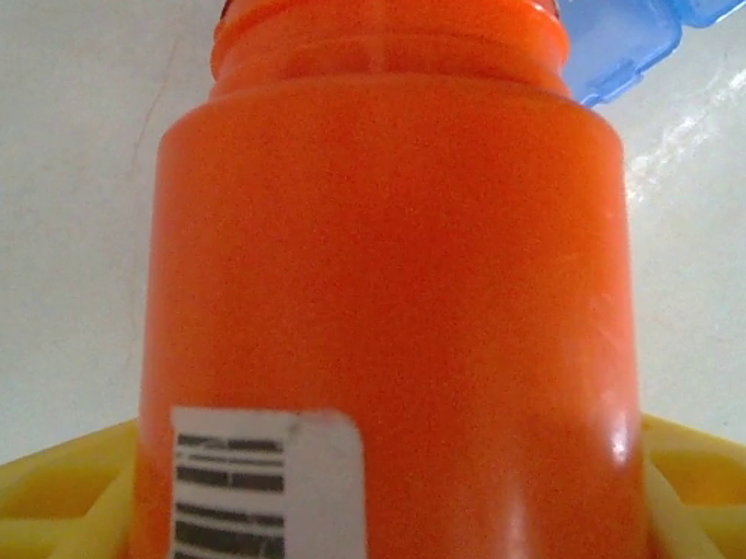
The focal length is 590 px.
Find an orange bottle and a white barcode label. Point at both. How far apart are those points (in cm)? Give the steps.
Orange bottle: at (392, 299), depth ≈ 5.1 cm
White barcode label: at (265, 488), depth ≈ 5.1 cm
Gap across the image ≈ 2.0 cm
Depth gap = 5.1 - 5.1 = 0.0 cm
Straight-line distance = √(gap across the image² + depth gap²) = √(2.0² + 0.0²) = 2.0 cm
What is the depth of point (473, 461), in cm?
5.0
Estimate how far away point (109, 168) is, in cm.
11.9
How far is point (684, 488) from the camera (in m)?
0.07
